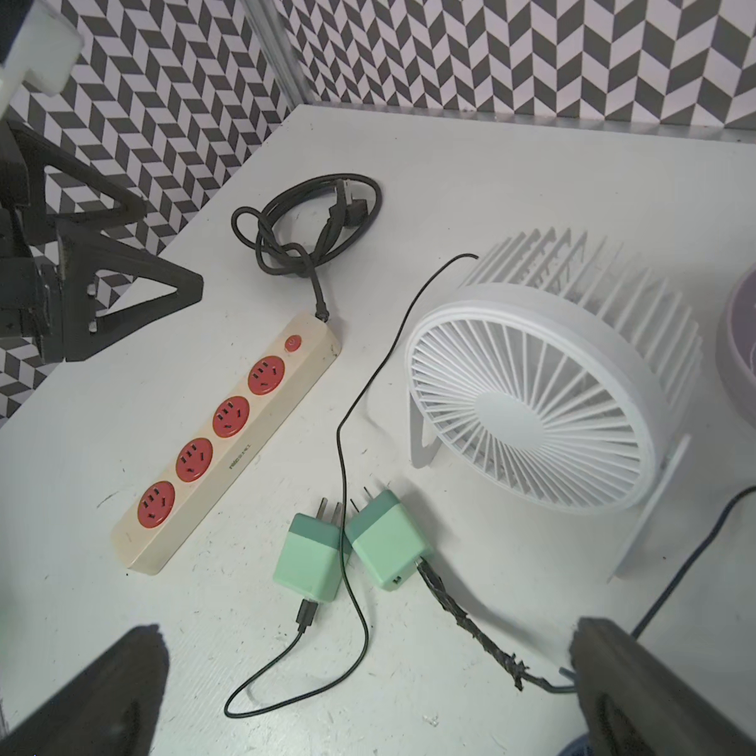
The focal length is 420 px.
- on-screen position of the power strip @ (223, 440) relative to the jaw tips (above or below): Above
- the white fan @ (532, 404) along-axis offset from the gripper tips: 10.2 cm
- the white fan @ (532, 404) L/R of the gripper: Right
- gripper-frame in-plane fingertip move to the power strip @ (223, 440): Left 9.9 cm and down 10.3 cm
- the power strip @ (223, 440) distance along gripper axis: 23.8 cm
